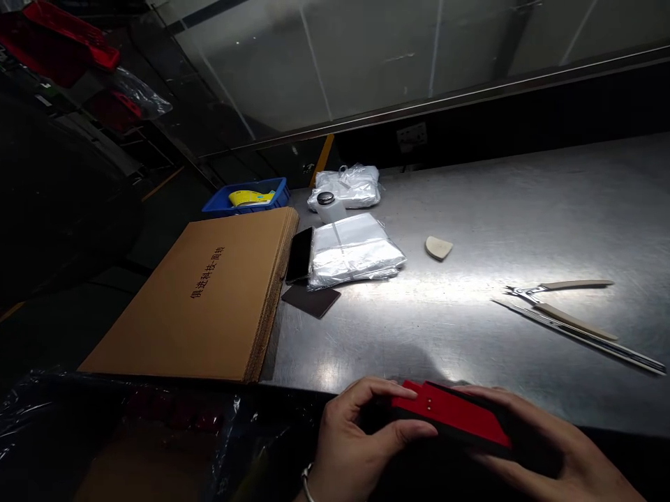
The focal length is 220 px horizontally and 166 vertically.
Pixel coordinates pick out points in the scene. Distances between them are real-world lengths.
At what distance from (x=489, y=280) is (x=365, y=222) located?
26.9 cm

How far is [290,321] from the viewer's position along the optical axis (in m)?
0.401

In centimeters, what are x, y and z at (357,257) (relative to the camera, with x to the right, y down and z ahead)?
(4.3, 1.6, 43.5)

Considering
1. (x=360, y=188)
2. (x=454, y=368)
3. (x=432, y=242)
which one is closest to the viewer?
(x=454, y=368)

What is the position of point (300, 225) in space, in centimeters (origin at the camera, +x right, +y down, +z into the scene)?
(-9.5, -9.2, 58.5)

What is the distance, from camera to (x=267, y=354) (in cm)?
36.7

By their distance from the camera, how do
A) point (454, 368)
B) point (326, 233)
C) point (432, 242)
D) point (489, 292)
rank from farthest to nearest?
1. point (326, 233)
2. point (432, 242)
3. point (489, 292)
4. point (454, 368)

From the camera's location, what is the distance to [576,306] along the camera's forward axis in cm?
33.6

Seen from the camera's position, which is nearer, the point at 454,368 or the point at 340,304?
the point at 454,368

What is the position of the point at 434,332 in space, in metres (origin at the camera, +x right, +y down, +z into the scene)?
(0.148, 0.164, 0.342)

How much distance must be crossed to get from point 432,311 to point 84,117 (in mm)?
3739

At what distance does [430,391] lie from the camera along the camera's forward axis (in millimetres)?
211

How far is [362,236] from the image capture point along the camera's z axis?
47.1cm

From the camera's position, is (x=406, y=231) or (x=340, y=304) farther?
(x=406, y=231)

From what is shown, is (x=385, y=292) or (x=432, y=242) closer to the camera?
(x=385, y=292)

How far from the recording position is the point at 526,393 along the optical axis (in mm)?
277

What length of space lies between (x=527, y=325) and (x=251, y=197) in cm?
73.8

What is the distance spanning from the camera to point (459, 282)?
393mm

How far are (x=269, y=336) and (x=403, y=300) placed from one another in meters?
0.252

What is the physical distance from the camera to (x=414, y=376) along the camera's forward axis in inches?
12.11

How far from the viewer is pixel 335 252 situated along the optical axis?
453 millimetres

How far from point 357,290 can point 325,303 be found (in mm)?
67

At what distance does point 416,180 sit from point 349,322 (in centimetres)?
52.3
